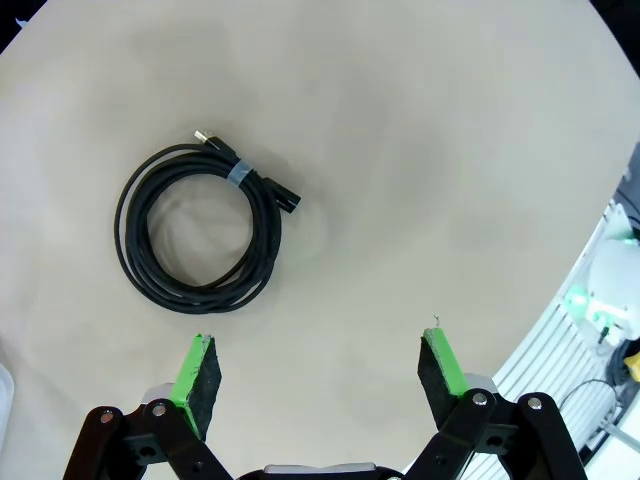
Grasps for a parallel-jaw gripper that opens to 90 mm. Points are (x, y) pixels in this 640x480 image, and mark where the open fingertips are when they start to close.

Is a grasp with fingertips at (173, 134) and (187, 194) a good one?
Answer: Yes

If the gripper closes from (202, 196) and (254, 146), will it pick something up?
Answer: Yes

